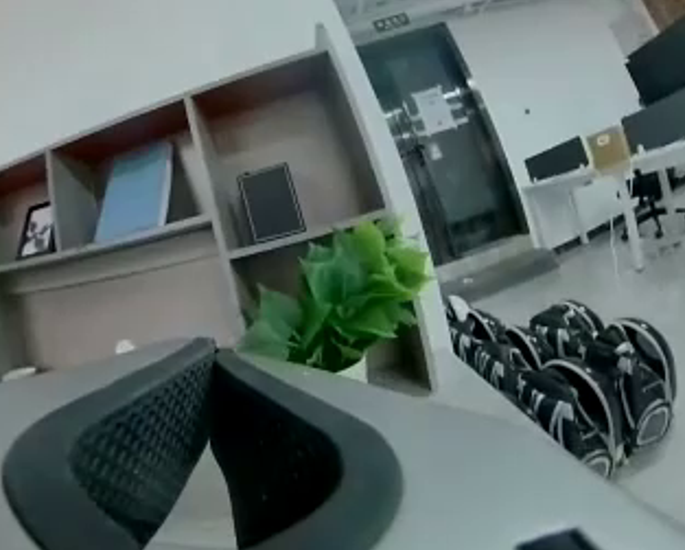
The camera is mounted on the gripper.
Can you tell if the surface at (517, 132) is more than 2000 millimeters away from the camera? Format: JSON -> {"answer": true}
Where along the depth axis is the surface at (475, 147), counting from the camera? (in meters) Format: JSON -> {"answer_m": 3.196}
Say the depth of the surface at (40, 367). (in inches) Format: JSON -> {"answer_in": 23.5}
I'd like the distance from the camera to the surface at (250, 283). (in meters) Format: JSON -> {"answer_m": 0.560}
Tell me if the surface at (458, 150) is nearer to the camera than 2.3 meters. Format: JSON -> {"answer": false}
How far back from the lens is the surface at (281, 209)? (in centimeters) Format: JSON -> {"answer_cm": 51.6}
